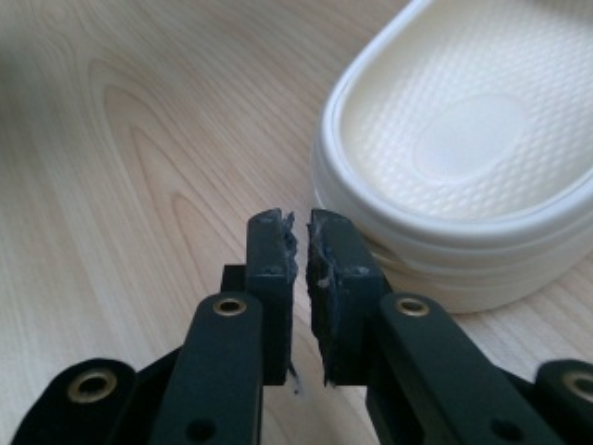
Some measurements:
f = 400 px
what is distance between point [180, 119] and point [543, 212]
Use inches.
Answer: 6
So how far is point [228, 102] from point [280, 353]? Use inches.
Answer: 6
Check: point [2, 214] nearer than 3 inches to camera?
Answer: nope
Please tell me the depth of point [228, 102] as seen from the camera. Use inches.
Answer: 8
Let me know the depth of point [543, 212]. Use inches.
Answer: 4
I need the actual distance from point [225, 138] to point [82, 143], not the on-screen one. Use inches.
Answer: 3
